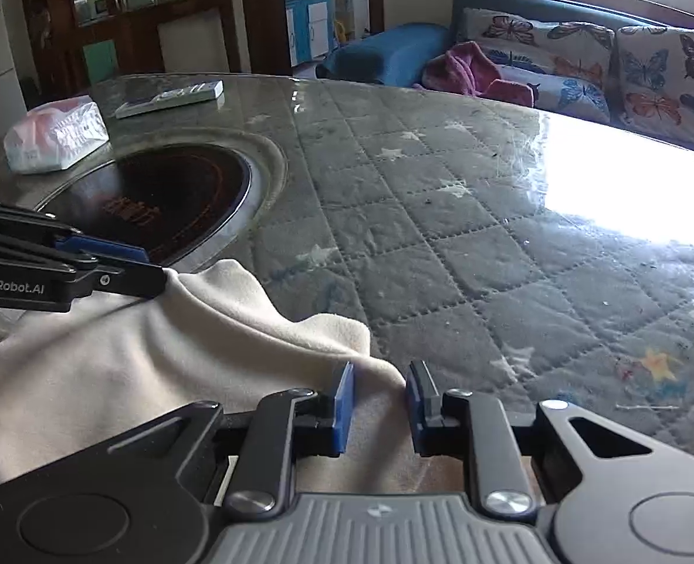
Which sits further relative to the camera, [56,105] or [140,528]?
[56,105]

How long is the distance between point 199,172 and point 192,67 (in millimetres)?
2562

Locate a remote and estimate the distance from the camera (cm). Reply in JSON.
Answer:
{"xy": [171, 98], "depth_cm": 51.4}

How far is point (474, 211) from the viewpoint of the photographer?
27.8cm

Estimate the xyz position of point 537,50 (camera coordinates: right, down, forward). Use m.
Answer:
(0.687, -0.851, 1.323)

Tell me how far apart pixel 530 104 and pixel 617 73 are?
48.8 centimetres

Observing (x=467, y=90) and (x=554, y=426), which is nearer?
(x=554, y=426)

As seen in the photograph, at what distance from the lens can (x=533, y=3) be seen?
1.339m

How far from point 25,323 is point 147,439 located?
0.596 ft

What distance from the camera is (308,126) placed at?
0.413 m

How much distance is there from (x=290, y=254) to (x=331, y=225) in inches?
1.42

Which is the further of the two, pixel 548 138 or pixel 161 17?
pixel 161 17

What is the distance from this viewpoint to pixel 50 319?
19.7 cm

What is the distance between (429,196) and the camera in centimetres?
29.5

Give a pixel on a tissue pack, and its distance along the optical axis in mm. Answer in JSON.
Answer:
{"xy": [57, 136], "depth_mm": 380}

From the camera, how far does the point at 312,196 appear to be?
306 millimetres

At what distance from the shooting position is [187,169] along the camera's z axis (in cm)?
37.0

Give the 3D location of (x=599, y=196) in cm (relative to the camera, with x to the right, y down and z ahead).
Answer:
(19.0, -6.4, 28.5)

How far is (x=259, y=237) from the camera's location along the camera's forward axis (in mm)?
273
